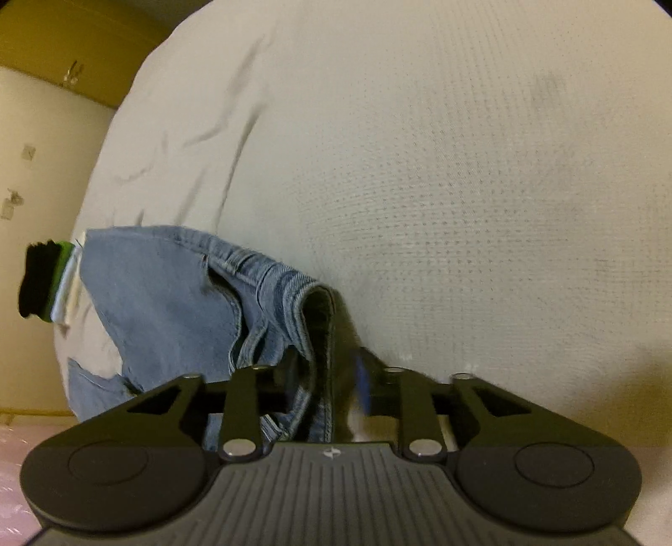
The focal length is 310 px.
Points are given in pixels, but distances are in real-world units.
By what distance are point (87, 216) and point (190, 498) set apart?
3.538 ft

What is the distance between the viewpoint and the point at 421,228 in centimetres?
13.2

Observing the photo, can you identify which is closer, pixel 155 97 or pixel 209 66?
pixel 209 66

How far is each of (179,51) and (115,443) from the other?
0.978 m

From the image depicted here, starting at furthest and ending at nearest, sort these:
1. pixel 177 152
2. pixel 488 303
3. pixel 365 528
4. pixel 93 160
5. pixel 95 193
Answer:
pixel 93 160, pixel 95 193, pixel 177 152, pixel 488 303, pixel 365 528

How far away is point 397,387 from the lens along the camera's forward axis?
0.089 meters

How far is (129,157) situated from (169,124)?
0.194 metres

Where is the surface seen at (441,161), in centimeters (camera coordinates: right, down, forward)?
(4.7, -5.7, 12.6)

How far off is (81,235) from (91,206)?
0.111 metres

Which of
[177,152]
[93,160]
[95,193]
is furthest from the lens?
[93,160]

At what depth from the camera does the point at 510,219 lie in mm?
108

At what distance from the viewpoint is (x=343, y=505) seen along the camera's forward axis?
0.043 metres

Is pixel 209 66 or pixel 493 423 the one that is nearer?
pixel 493 423

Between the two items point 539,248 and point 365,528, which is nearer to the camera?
point 365,528

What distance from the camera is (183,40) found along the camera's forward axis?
619 millimetres

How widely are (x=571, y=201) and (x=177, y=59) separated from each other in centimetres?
90.8

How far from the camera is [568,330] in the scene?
0.315 feet

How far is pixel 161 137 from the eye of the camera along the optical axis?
48.0 cm

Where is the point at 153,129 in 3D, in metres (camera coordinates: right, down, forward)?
(-0.393, -0.337, 0.517)

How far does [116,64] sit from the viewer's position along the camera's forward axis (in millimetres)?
1154

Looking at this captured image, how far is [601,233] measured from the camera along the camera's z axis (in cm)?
8.6

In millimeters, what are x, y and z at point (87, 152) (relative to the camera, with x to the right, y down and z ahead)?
(-1540, -831, 1312)

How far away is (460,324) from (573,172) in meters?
0.081
